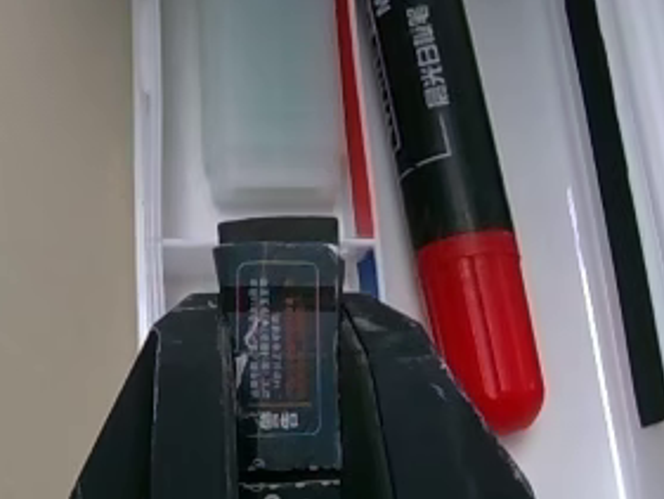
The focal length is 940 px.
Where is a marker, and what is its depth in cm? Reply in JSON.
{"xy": [459, 216], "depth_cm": 15.7}
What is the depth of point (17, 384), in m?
0.156
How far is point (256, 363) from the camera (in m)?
0.105
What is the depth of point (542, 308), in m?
0.163
